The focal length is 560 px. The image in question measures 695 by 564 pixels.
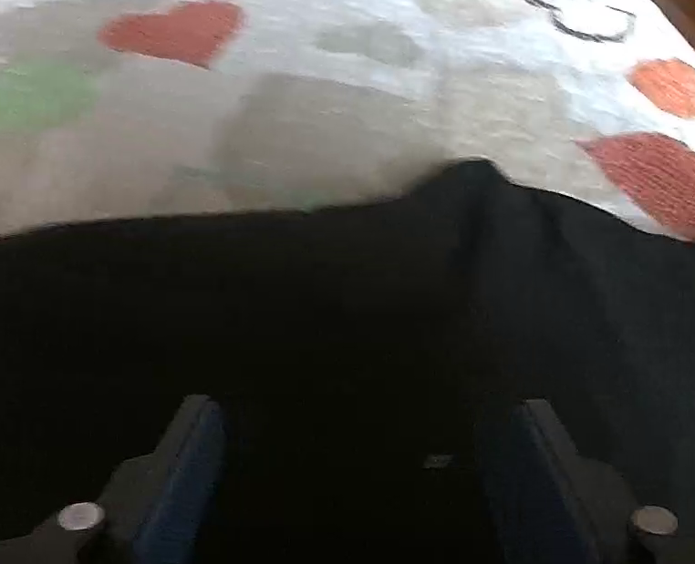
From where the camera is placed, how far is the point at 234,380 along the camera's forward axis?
15.5 centimetres

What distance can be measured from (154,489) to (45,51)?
0.318m

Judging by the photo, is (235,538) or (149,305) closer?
(235,538)

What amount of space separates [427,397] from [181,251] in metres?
0.089

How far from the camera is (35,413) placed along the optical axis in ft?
0.453

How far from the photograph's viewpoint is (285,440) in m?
0.147

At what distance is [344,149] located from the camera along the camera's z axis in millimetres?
260

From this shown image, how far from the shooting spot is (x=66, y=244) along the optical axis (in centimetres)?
16.9

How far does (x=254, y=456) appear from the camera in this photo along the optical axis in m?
0.144

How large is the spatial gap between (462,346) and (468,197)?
0.232ft

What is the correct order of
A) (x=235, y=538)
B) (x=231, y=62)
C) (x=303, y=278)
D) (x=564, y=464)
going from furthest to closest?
(x=231, y=62) > (x=303, y=278) > (x=235, y=538) > (x=564, y=464)

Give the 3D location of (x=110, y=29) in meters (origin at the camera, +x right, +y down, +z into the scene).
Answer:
(-0.153, -0.162, 0.314)

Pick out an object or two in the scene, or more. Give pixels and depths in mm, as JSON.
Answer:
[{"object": "black pants", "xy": [336, 336], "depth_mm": 168}, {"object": "quilt", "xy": [153, 108], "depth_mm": 265}]

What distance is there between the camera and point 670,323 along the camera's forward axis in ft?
0.649

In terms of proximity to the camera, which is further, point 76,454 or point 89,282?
point 89,282

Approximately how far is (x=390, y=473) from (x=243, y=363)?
2.03 inches

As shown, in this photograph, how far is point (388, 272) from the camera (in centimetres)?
18.6

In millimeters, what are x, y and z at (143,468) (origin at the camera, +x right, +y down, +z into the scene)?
(-35, 32, 89)
